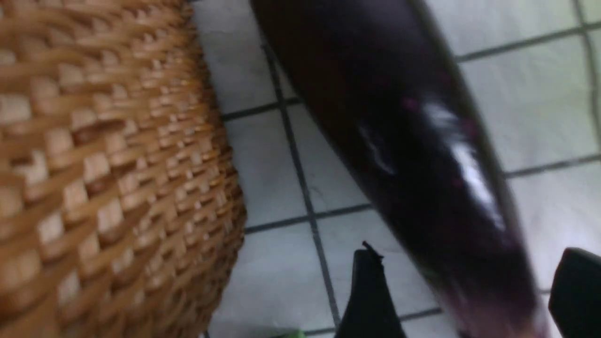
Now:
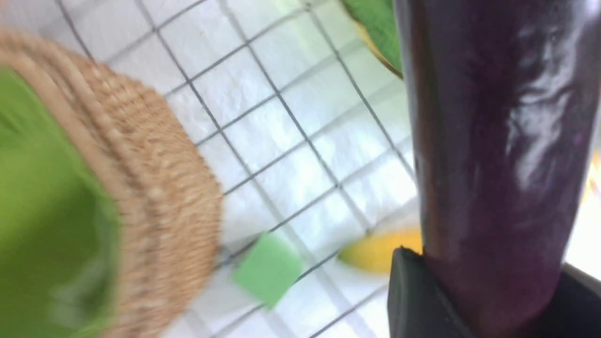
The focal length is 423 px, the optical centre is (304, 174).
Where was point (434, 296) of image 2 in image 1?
on the gripper
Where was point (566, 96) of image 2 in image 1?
moved
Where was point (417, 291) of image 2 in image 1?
on the gripper
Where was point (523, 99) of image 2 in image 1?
moved
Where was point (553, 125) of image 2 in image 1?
moved
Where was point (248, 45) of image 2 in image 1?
out of view
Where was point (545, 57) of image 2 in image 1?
moved
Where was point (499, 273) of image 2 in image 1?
on the gripper
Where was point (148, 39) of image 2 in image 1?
out of view
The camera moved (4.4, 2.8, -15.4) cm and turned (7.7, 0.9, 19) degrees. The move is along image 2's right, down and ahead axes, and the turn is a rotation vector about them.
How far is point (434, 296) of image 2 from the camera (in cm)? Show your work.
In image 1: it moves with the camera, so can't triangulate
Depth by eye ≈ 9.2 cm
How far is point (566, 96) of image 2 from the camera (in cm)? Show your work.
In image 1: it moved, so can't triangulate
Depth by eye ≈ 6.2 cm
